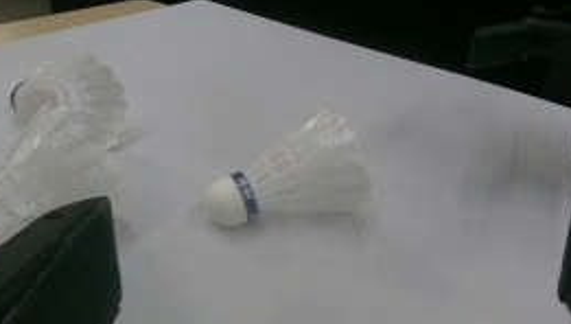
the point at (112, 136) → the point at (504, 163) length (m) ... 0.270
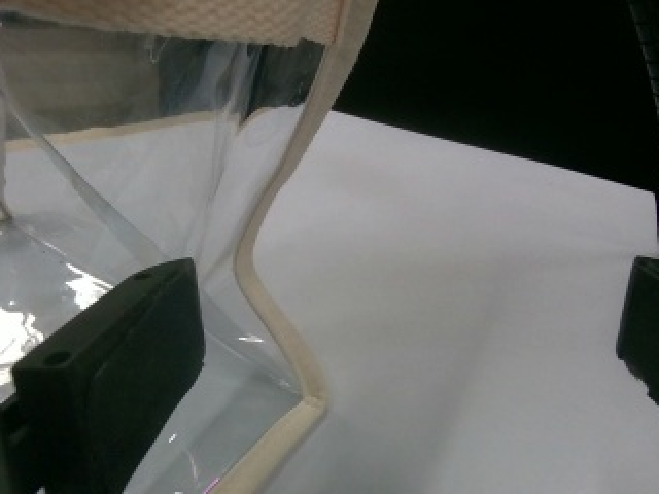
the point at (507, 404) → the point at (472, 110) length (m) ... 0.479
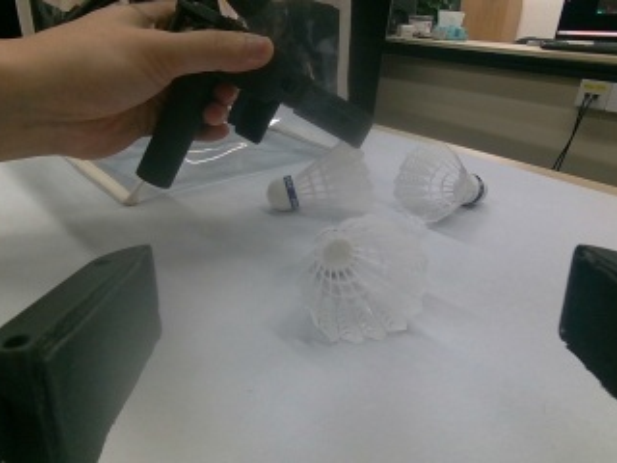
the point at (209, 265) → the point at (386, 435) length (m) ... 0.148
